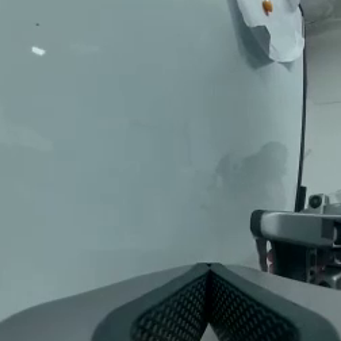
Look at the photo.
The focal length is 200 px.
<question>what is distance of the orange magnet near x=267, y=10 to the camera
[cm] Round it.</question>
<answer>29 centimetres</answer>
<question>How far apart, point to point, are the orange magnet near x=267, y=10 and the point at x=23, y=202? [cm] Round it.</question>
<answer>44 centimetres</answer>
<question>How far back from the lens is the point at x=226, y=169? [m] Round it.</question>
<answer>0.24 metres</answer>
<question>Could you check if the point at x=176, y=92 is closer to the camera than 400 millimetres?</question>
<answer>Yes</answer>
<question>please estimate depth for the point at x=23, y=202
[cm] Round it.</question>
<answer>12 centimetres</answer>
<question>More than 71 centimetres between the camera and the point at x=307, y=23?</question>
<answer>Yes</answer>
